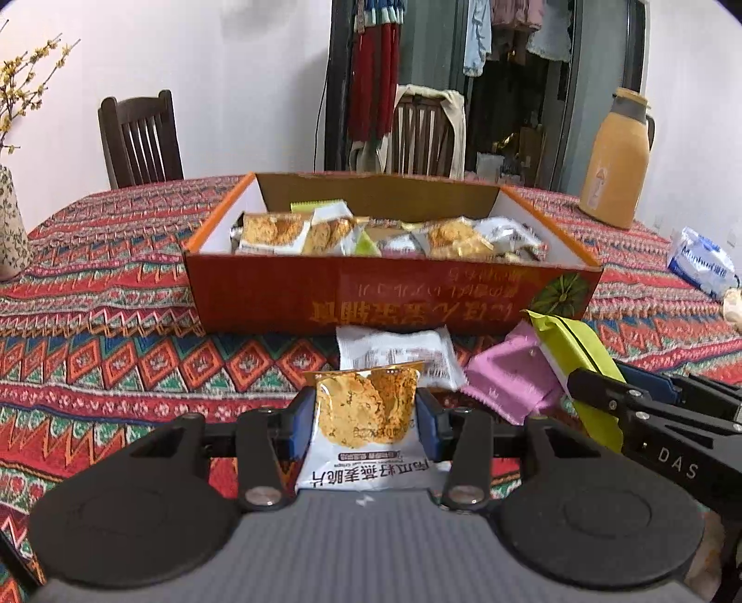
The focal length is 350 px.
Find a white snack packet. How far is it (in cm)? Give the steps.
Position in the image: (364, 348)
Opposite edges: (340, 358), (456, 358)
Size in the image = 456 − 340 = 116 px
Real size ≈ 7.5 cm
Distance = focal length × real size ÷ size in the image = 350 × 7.5 ÷ 116 = 22.6 cm
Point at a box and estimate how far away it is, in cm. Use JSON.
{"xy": [243, 294], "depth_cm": 22.5}
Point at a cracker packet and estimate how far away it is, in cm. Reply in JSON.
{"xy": [364, 445], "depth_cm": 13.3}
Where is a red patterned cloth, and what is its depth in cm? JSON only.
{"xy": [106, 352], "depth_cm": 21.6}
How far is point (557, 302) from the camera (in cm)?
25.0
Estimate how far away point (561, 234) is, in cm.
29.3
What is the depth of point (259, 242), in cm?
24.6
